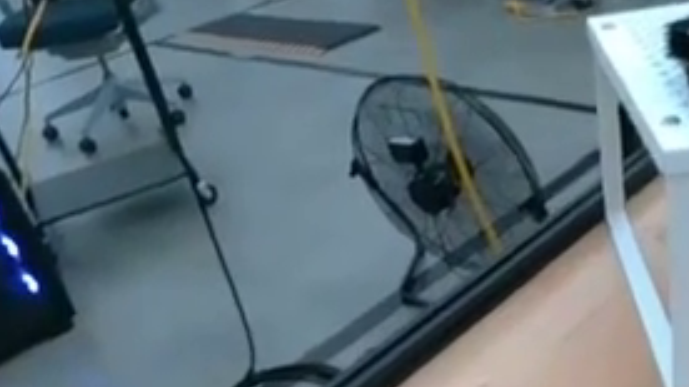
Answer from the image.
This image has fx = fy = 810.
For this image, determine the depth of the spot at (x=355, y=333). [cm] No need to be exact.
In this image, the depth of the spot at (x=355, y=333) is roughly 208 centimeters.
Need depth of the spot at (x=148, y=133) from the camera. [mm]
In camera coordinates, the spot at (x=148, y=133) has a depth of 3732 millimeters.
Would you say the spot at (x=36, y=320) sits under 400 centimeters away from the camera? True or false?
True
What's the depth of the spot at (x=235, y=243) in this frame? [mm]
The spot at (x=235, y=243) is at a depth of 2727 millimeters.
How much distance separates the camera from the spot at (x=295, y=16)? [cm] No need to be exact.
The spot at (x=295, y=16) has a depth from the camera of 531 centimeters.
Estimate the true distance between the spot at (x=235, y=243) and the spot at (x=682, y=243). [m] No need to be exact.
In the real scene, the spot at (x=235, y=243) and the spot at (x=682, y=243) are separated by 2.42 meters, point to point.
